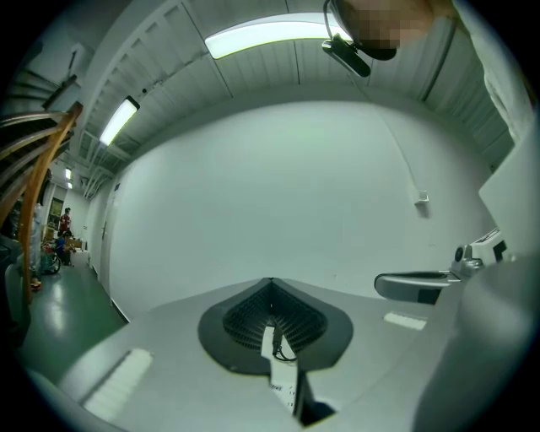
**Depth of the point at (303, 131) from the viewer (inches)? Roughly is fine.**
Approximately 28 in.

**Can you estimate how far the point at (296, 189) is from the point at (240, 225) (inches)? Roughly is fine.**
I'd say 13 in.

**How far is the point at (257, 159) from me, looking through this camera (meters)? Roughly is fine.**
The depth is 0.72 m.

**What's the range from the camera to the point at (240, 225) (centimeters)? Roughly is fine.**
It's roughly 64 cm from the lens.

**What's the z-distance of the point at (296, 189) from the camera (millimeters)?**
Maybe 620 mm.

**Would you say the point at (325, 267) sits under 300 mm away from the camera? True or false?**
False.

